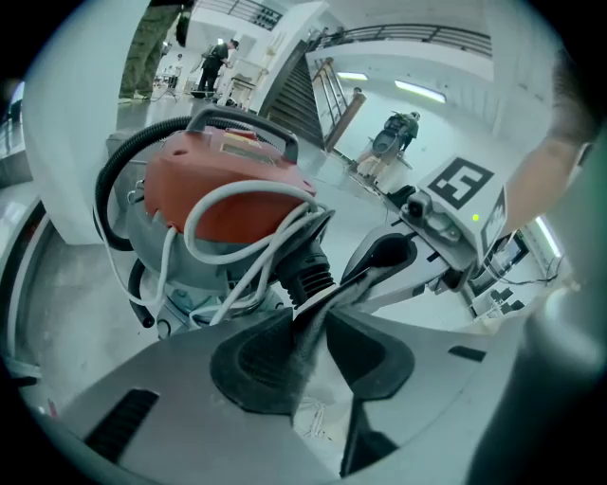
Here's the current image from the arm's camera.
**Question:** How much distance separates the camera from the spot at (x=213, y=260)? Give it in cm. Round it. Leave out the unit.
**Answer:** 10

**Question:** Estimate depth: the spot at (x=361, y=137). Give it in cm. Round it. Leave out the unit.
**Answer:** 310

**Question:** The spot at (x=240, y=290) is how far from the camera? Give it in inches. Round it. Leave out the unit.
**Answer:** 4

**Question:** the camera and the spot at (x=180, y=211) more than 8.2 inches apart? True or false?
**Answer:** false

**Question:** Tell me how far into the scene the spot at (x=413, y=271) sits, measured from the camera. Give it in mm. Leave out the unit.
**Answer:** 114

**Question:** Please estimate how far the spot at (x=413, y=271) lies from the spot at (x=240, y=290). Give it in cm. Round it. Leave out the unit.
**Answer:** 16

